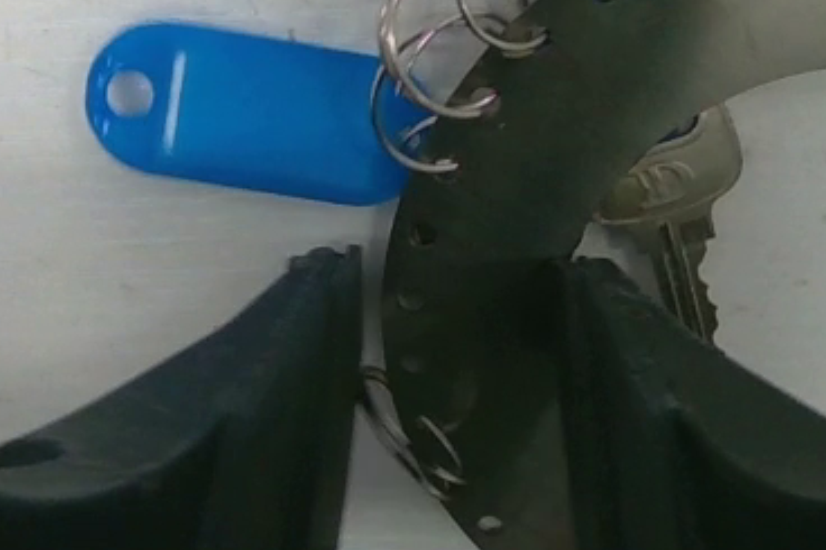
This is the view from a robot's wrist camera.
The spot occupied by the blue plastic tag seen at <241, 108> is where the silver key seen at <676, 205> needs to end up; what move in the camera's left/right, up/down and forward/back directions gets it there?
Left: 6.2 centimetres / up: 1.4 centimetres / back: 0.7 centimetres

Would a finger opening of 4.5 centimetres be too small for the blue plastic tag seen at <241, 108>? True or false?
False

